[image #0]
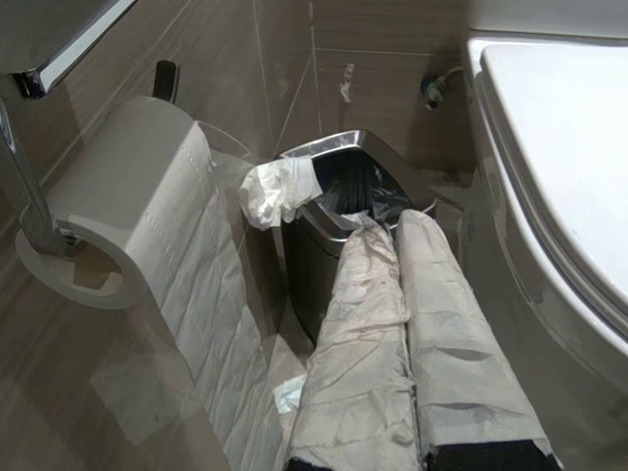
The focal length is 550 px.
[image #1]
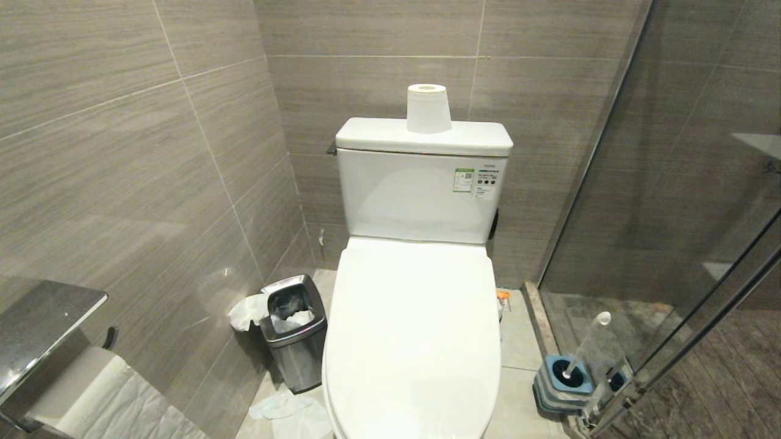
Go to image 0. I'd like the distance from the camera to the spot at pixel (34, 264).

0.258 metres.

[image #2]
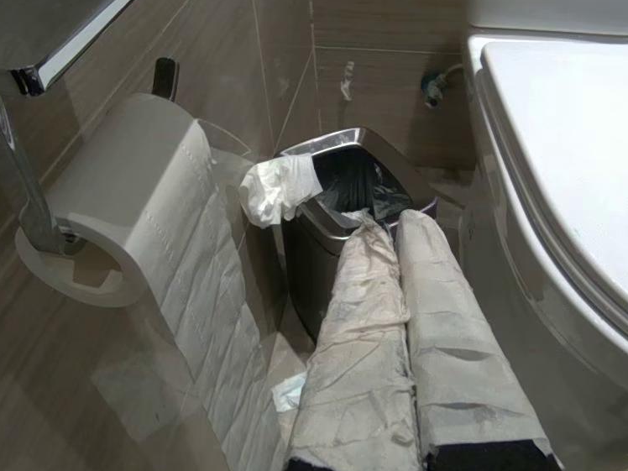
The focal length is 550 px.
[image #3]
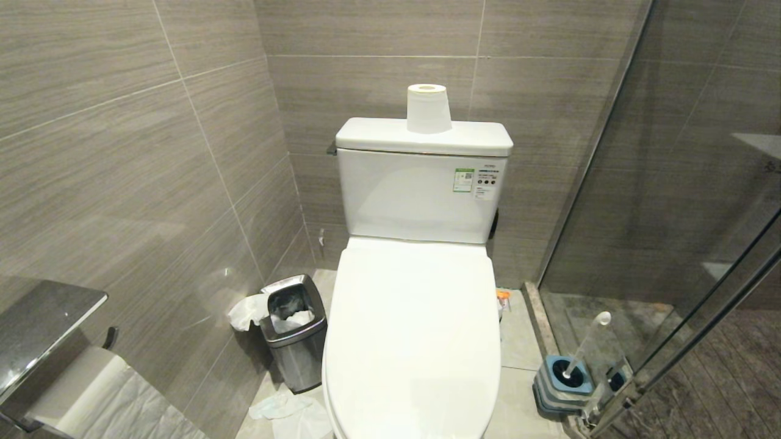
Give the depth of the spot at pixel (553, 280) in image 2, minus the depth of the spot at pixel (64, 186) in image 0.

0.199 metres.

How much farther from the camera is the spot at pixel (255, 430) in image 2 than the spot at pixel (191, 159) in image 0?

0.172 metres.

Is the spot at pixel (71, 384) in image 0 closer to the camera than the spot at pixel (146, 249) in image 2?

No.

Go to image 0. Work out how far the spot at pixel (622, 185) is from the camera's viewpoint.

0.473 metres.

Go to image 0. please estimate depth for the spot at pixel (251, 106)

0.708 metres.

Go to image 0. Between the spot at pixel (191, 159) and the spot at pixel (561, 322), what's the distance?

0.337 metres.

